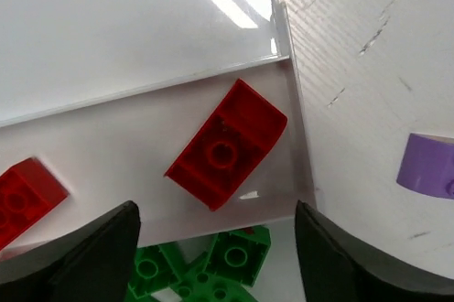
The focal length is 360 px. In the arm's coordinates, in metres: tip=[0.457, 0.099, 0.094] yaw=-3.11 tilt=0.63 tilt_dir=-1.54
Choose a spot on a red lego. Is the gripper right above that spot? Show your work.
Red lego: at (27, 191)
Where the gripper would land: (218, 191)
Gap right in the image ≈ -0.108 m
Gap up in the image ≈ -0.009 m
Image right, in the arm's axes = (cos(yaw), sin(yaw)) = (cos(-3.11), sin(-3.11)) = (-1.000, -0.032)
Image up, in the arm's axes = (-sin(yaw), cos(yaw)) = (0.032, -1.000)
Move = gap right × image right + gap up × image up = -0.108 × (-1.000, -0.032) + (-0.009) × (0.032, -1.000) = (0.108, 0.012) m
Target = tip + move = (0.457, 0.099) + (0.108, 0.012) = (0.565, 0.111) m
Length of the move = √(0.108² + 0.012²) = 0.109 m
Lined up (within 0.02 m)? 0.109 ≥ 0.02, so no
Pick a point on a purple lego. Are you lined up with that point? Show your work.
Purple lego: at (439, 167)
Where the gripper would land: (218, 191)
Gap right in the image ≈ 0.122 m
Gap up in the image ≈ 0.006 m
Image right, in the arm's axes = (cos(yaw), sin(yaw)) = (cos(-3.11), sin(-3.11)) = (-1.000, -0.032)
Image up, in the arm's axes = (-sin(yaw), cos(yaw)) = (0.032, -1.000)
Move = gap right × image right + gap up × image up = 0.122 × (-1.000, -0.032) + 0.006 × (0.032, -1.000) = (-0.122, -0.010) m
Target = tip + move = (0.457, 0.099) + (-0.122, -0.010) = (0.335, 0.089) m
Length of the move = √((-0.122)² + (-0.010)²) = 0.122 m
Lined up (within 0.02 m)? 0.122 ≥ 0.02, so no
